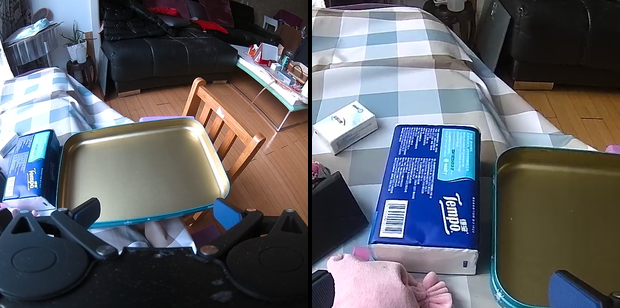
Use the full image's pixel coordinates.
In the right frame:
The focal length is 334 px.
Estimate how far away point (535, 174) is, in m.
0.409
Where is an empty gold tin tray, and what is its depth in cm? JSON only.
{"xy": [606, 217], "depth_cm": 36.8}
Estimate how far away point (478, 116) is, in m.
0.479
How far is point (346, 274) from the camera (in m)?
0.264
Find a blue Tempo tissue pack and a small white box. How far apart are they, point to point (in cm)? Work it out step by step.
Blue Tempo tissue pack: at (432, 190), depth ≈ 31.7 cm
Small white box: at (346, 126), depth ≈ 42.6 cm
Difference across the image ≈ 14.9 cm
Depth difference = 42.6 - 31.7 = 10.9 cm
Total distance = sqrt(difference across the image^2 + depth difference^2) = sqrt(14.9^2 + 10.9^2) = 18.5 cm
